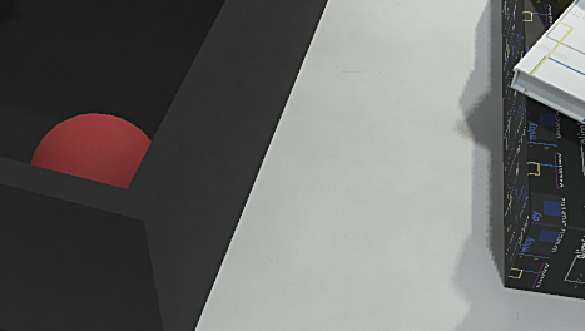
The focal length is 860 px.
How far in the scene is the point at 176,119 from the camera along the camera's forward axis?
30.9 centimetres

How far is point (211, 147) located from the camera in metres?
0.343

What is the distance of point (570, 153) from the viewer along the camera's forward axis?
39.3 centimetres

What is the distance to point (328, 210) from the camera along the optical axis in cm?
43.5

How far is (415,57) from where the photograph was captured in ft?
1.667

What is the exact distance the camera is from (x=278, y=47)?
0.426 meters

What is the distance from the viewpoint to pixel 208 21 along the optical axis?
520mm

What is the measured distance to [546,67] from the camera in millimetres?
381
